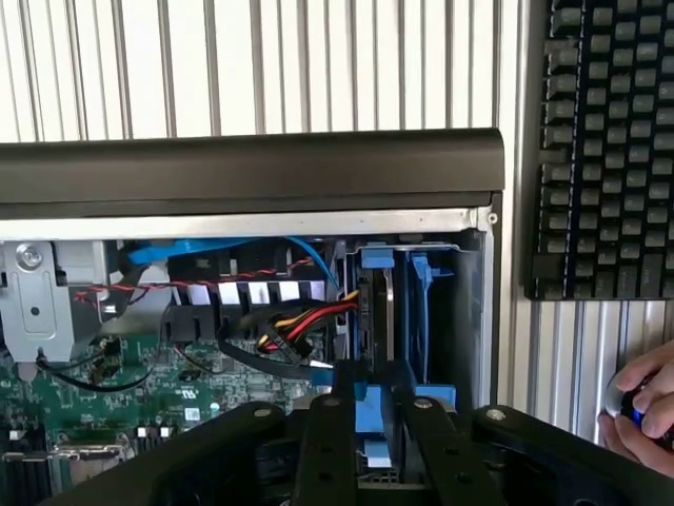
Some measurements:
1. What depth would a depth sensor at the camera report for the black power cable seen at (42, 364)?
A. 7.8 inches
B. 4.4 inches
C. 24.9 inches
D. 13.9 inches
D
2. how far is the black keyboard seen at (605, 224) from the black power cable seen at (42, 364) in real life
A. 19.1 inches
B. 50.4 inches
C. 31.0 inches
A
